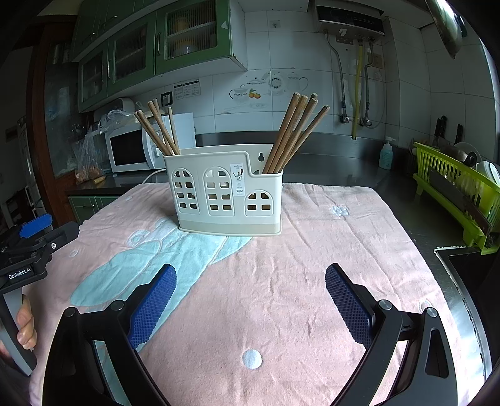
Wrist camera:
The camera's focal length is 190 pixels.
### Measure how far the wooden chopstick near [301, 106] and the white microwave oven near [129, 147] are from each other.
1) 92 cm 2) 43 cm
1

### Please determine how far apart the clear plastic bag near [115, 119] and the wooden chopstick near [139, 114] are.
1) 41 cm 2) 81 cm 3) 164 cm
2

